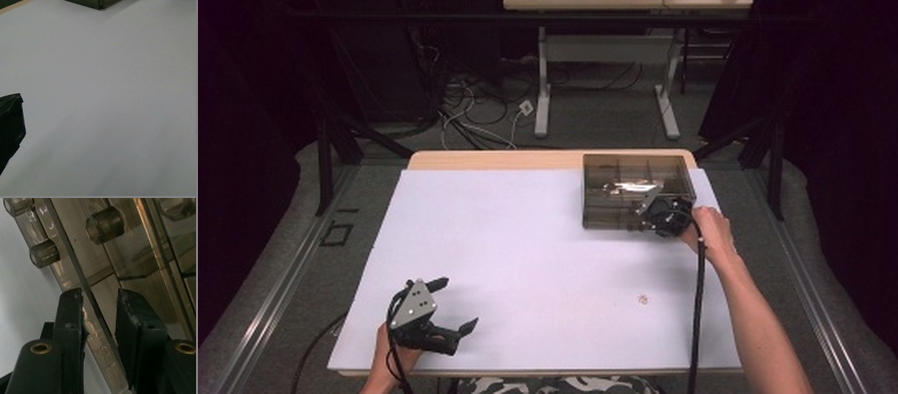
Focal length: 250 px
i need the depth for the surface at 24,246
12.6 cm.
i need the depth for the surface at 115,267
9.1 cm.
i need the depth for the surface at 6,302
12.2 cm.
i need the depth for the surface at 31,235
9.9 cm.
i need the depth for the surface at 160,258
8.5 cm.
i need the depth for the surface at 25,235
11.1 cm.
